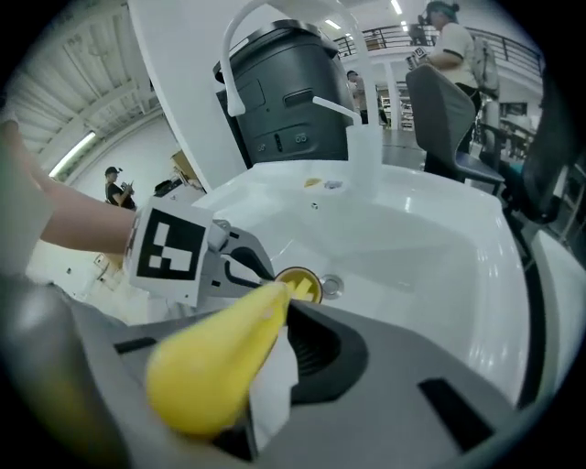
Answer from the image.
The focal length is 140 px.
camera-to-point at (196,300) distance (mm): 105
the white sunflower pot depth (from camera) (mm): Not in view.
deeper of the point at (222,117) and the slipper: Not in frame.
